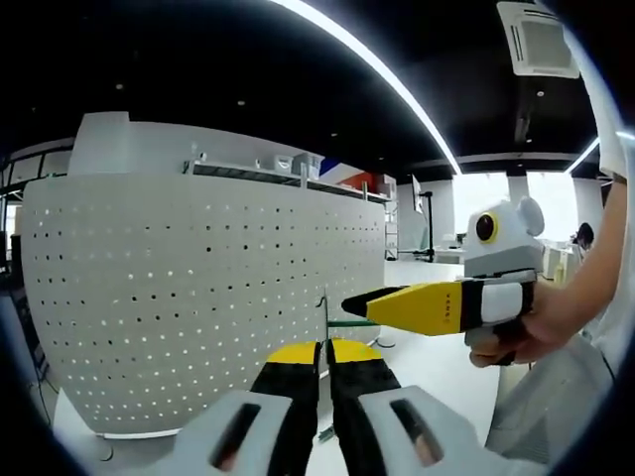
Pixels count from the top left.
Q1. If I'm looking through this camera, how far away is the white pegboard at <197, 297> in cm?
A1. 21.9 cm

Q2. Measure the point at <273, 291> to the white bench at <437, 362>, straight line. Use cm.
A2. 40.8 cm

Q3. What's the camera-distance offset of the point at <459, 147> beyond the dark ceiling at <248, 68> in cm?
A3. 189.5 cm

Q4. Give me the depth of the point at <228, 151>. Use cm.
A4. 252.0 cm

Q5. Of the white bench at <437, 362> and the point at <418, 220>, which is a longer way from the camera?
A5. The point at <418, 220>

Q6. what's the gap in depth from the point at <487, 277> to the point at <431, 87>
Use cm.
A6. 180.1 cm

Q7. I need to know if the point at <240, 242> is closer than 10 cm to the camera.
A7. No

